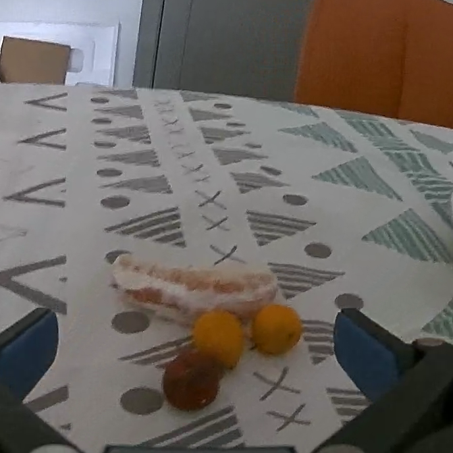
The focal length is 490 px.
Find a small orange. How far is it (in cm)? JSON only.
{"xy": [278, 324], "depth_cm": 22.5}
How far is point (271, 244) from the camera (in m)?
0.309
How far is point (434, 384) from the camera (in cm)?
7.7
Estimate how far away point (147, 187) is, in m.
0.335
